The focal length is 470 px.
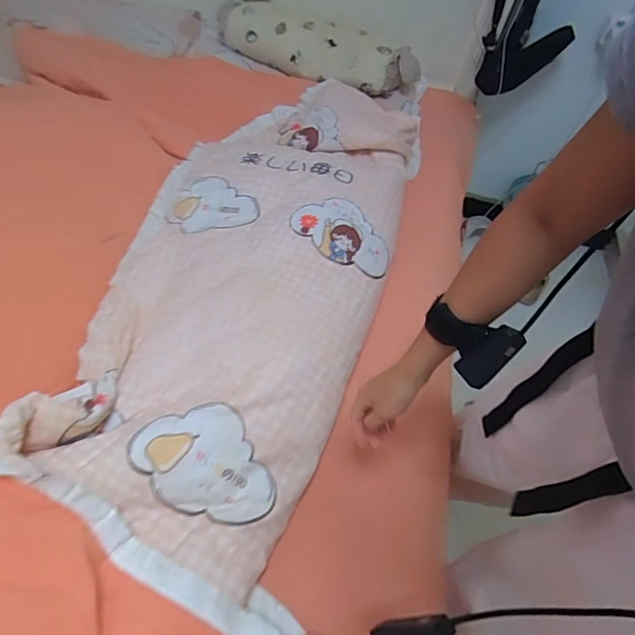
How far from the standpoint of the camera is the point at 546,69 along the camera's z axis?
1.265m

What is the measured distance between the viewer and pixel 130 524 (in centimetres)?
64.8

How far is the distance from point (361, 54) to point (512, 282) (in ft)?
3.428

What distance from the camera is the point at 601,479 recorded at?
449mm

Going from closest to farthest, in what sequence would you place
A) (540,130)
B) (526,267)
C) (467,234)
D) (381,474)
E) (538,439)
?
(526,267)
(538,439)
(381,474)
(540,130)
(467,234)

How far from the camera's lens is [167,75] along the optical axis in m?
1.279

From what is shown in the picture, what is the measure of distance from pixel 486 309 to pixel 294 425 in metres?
0.352

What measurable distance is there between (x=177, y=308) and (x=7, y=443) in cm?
32.6

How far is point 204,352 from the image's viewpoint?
0.752 meters

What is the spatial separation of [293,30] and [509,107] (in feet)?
2.144

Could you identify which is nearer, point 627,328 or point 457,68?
point 627,328

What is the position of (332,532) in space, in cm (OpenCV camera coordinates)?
(2.0, 31.7, 72.2)

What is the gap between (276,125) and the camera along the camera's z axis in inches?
47.30

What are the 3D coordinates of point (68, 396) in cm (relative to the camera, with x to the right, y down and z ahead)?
(-38.7, 12.0, 71.2)

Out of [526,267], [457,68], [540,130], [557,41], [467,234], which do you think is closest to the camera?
[526,267]

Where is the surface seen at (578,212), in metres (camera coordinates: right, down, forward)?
(0.209, -0.086, 0.388)

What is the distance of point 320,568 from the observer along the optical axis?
0.687 meters

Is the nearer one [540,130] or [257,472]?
[257,472]

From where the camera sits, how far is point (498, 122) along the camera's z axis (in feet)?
4.570

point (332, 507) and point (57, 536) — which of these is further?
point (332, 507)

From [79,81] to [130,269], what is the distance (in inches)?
26.84

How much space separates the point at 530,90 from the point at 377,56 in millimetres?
442

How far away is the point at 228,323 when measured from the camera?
77.6cm
